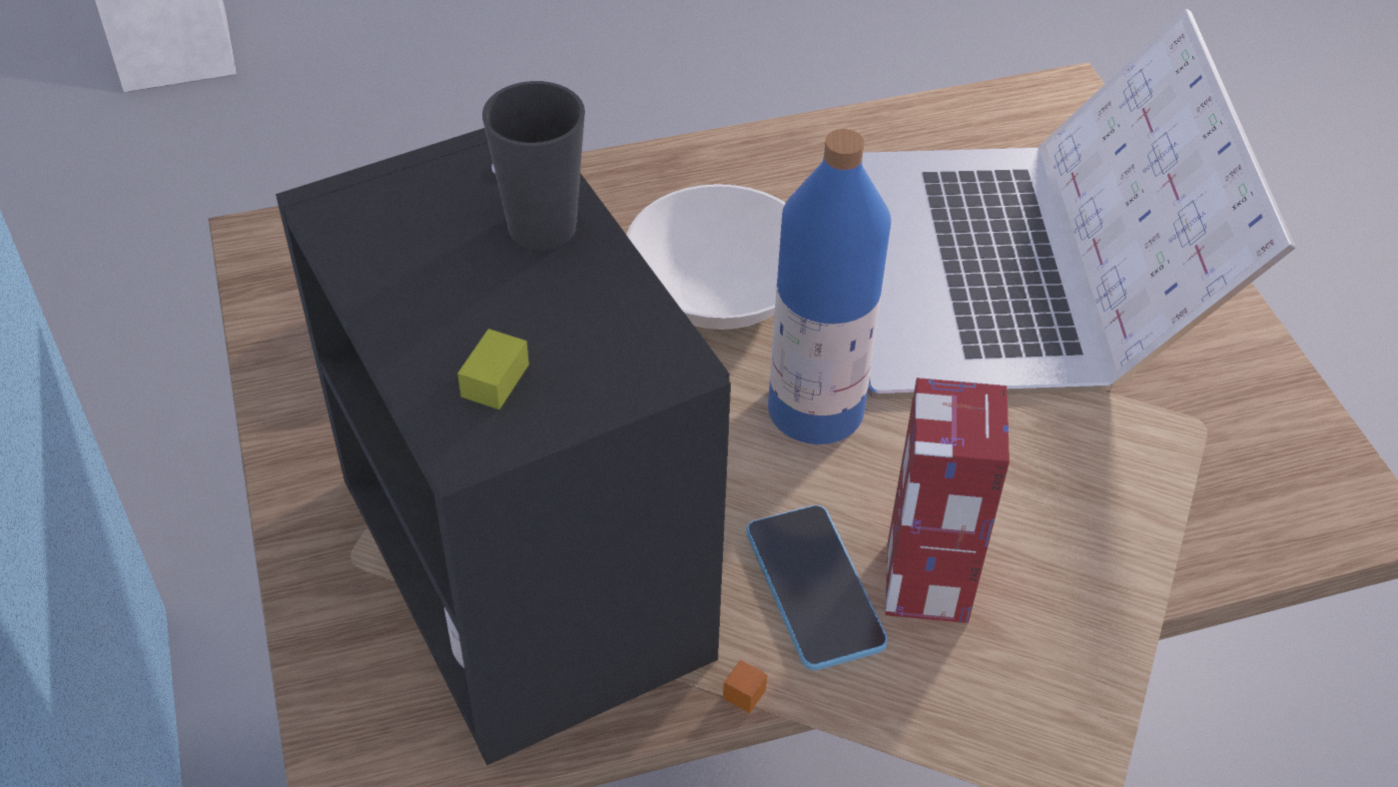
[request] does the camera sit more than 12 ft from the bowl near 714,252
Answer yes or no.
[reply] no
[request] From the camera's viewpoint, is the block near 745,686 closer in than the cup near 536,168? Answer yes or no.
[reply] no
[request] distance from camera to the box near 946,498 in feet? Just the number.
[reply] 3.9
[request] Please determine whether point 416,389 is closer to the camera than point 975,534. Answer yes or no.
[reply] yes
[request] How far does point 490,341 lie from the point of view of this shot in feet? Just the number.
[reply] 3.4
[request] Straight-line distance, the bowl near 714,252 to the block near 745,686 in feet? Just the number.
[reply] 1.7
